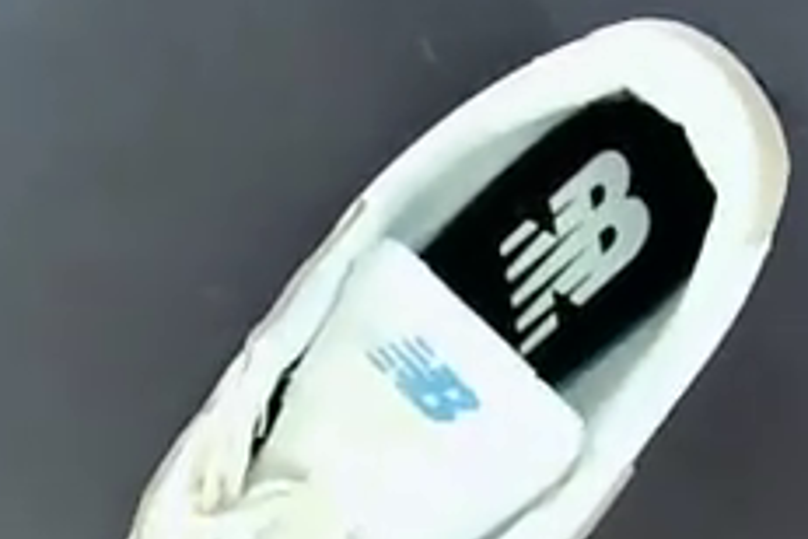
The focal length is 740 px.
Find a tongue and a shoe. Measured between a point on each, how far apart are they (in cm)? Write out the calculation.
Tongue: at (417, 421), depth ≈ 16.4 cm
Shoe: at (463, 369), depth ≈ 16.2 cm
Difference across the image ≈ 1.6 cm
Depth difference = 16.4 − 16.2 = 0.2 cm
Distance = √(difference across the image² + depth difference²) = √(1.6² + 0.2²) = 1.6 cm
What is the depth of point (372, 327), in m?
0.166
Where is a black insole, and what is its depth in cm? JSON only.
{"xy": [571, 246], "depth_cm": 20.8}
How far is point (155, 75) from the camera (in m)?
0.269
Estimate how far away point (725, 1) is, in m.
0.239
